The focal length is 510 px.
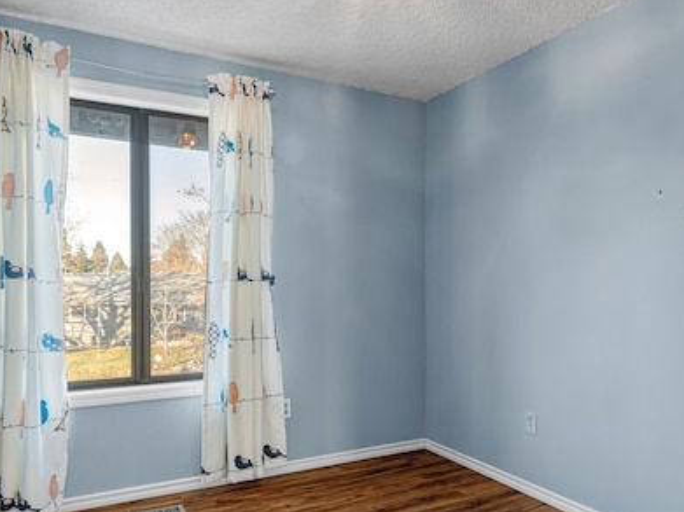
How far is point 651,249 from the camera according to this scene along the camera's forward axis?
244cm

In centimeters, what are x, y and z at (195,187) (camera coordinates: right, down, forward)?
(-93, -43, 328)

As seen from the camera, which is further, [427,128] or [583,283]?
[427,128]

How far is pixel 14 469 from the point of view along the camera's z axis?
249 cm

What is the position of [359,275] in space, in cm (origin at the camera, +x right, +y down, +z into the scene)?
(13, 14, 367)

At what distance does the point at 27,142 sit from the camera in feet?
8.63

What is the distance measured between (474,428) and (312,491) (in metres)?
1.16

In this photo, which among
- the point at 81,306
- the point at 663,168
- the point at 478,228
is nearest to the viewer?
the point at 663,168

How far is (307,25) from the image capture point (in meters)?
2.87

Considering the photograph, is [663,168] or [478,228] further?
[478,228]

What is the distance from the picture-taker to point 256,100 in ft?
10.6

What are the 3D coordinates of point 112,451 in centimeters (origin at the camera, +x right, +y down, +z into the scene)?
(-129, 111, 285)

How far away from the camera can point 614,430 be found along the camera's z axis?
2.54 m

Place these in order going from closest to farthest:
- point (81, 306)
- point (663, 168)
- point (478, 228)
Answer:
point (663, 168) < point (81, 306) < point (478, 228)

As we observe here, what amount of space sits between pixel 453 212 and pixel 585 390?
151 cm

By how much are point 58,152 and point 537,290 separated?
276 cm

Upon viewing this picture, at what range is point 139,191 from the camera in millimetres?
3109

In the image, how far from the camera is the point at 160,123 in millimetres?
3207

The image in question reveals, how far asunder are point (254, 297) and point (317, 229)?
2.28ft

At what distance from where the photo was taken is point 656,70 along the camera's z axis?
2.47 metres

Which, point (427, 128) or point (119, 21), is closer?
point (119, 21)

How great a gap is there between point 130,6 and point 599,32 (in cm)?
241

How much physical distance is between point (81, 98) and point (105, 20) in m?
0.46
